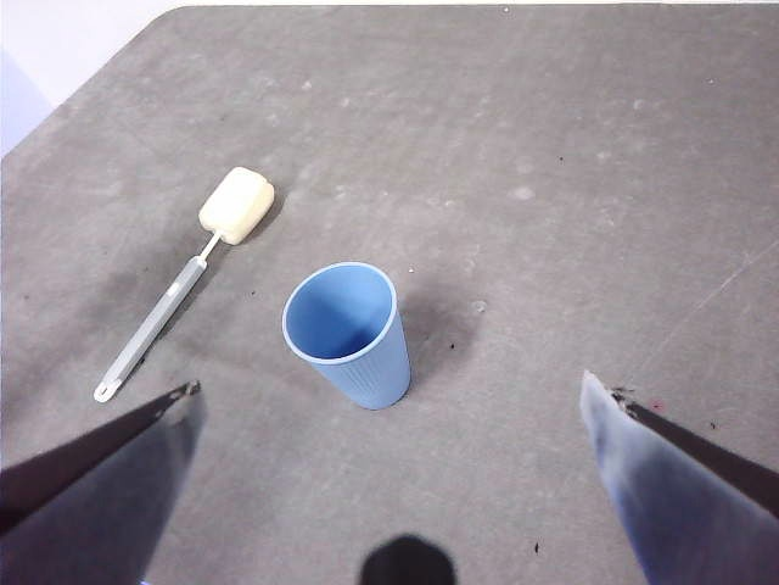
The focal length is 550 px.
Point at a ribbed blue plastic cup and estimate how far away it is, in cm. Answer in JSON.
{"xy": [342, 326], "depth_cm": 43.6}
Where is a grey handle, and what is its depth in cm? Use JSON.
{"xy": [192, 268], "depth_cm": 57.2}
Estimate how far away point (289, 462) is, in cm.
43.5
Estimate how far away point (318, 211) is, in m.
0.59
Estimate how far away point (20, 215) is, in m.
0.72
